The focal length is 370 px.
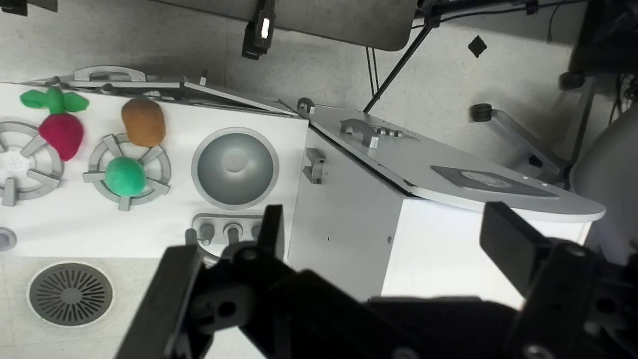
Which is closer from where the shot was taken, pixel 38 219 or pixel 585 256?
pixel 585 256

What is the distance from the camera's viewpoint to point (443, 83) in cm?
127.5

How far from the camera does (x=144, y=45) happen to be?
0.977 meters

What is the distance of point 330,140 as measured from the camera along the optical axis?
58.9 cm

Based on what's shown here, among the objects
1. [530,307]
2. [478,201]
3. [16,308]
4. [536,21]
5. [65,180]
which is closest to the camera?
[530,307]

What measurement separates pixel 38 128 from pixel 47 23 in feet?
1.671

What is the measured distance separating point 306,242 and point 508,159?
1.112 m

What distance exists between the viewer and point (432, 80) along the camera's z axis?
1.261 meters

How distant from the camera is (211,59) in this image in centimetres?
102.6

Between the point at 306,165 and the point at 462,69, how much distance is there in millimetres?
877

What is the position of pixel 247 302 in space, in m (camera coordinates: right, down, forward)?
(-0.022, 0.038, 0.114)

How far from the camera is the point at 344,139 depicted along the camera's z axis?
0.553m

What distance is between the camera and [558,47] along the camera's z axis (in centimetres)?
135.2

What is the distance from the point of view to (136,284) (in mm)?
1047

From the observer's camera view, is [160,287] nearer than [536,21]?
Yes

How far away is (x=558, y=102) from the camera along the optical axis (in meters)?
1.427

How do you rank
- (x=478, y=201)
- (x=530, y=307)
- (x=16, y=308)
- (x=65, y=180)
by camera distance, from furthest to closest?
1. (x=16, y=308)
2. (x=65, y=180)
3. (x=478, y=201)
4. (x=530, y=307)

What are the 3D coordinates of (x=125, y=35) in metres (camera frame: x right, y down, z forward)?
(-0.510, -0.382, 0.960)

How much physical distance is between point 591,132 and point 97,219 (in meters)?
1.709

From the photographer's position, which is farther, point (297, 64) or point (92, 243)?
point (297, 64)

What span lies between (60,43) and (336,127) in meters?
0.789

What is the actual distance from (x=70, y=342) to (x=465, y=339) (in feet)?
4.286

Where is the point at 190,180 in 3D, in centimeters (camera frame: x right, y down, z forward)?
(-23.5, 0.0, 66.2)
